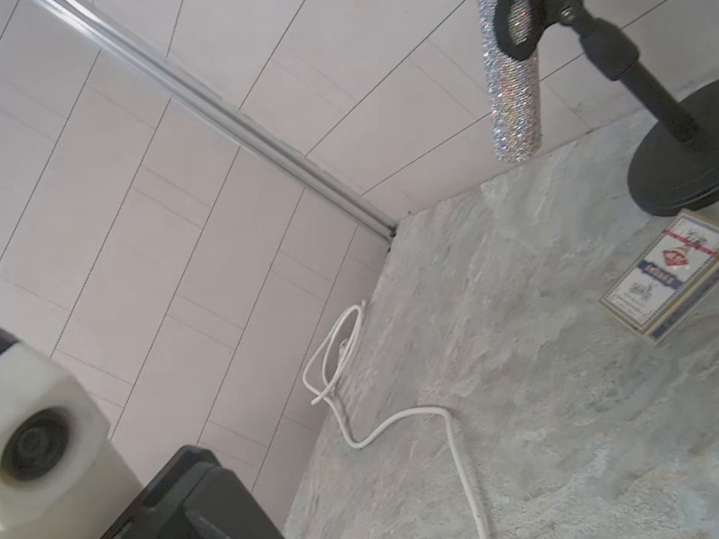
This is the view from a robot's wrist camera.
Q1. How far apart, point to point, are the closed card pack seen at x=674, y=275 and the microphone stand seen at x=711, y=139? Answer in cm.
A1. roughly 11.8cm

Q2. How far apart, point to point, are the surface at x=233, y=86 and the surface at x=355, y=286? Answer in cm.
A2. roughly 37.6cm

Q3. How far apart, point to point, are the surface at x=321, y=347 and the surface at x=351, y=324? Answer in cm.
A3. roughly 6.7cm

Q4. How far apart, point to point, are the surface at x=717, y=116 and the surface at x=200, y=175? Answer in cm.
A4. roughly 66.6cm

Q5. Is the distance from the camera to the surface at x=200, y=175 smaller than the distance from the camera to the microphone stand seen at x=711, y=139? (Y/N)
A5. N

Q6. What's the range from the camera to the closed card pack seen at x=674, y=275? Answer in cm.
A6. roughly 43.8cm

